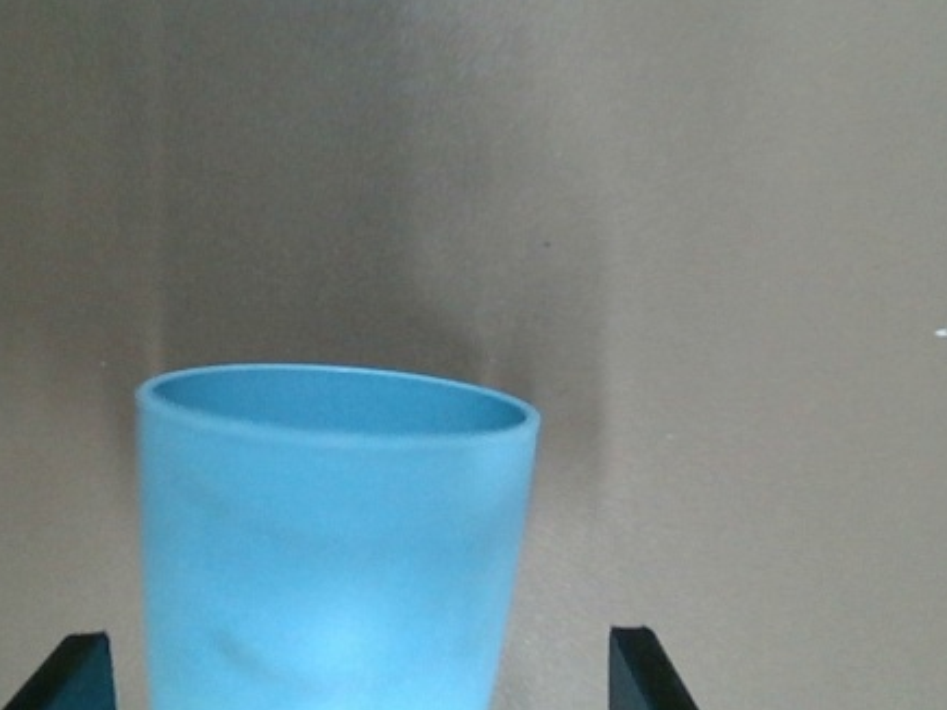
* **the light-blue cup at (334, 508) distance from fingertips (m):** 0.037
